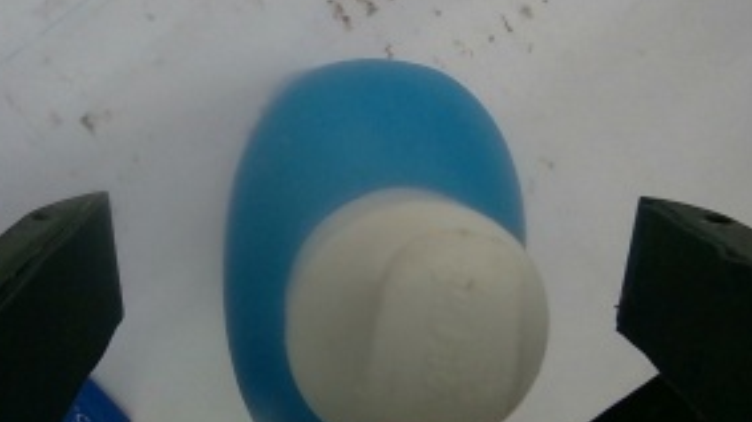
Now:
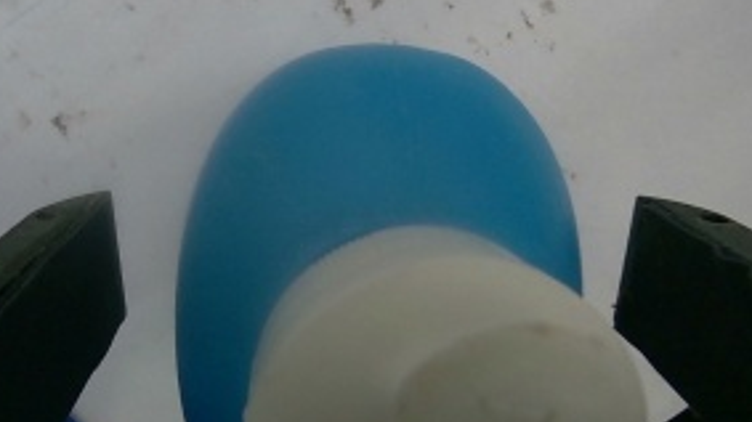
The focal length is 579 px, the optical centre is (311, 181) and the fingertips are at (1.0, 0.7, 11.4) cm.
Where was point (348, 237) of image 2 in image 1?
[353, 196]
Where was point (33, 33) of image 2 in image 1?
[63, 41]
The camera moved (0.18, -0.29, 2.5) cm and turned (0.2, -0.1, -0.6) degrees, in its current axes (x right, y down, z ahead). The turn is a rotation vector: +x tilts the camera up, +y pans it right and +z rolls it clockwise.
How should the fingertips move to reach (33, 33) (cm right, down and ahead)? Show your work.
Match in image 1: (63, 41)
Lens distortion: small
Corrected for the turn = (63, 41) rotated by (-0.2, 0.1, 0.6) degrees = (66, 41)
Parallax in x = 66 - 33 = 33 px
Pixels from centre = 66 - 311 = -245 px
Depth = (focal length * move right - pixels from centre * move ahead) / parallax = (579 * 0.18 - (-245) * 2.5) / 33 = (104.22 - (-612.5)) / 33 = 716.72 / 33 = 21.7 cm
Right of the camera = (x - centre x) * depth / focal length = (33 - 311) * 21.7 / 579 = -10.4 cm
Down from the camera = (y - centre y) * depth / focal length = (33 - 181) * 21.7 / 579 = -5.5 cm
Offset = (right, down, depth) - fingertips = (-10.4, -5.5, 21.7) - (1.0, 0.7, 11.4) = (-11.4, -6.2, 10.3) cm
Would the fingertips close on that exact spot? no
